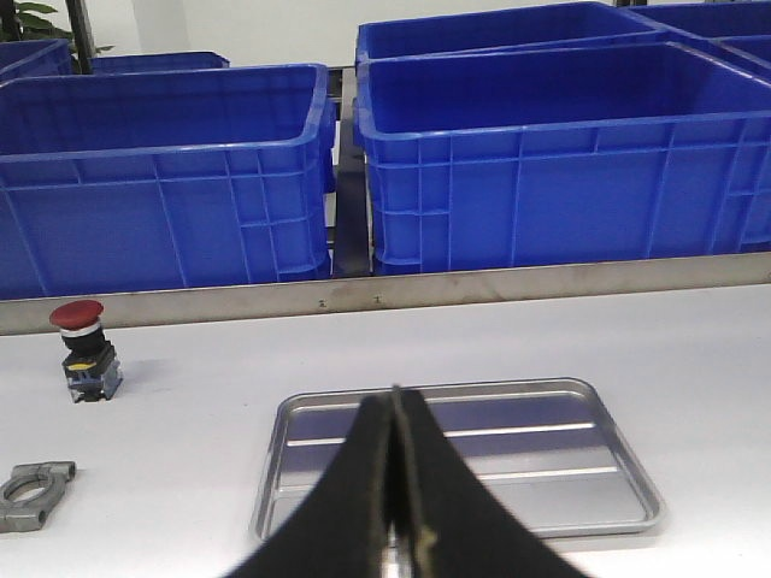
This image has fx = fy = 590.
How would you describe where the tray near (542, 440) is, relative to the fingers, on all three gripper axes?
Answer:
right by 10.6 centimeters; down by 17.9 centimeters; forward by 24.7 centimeters
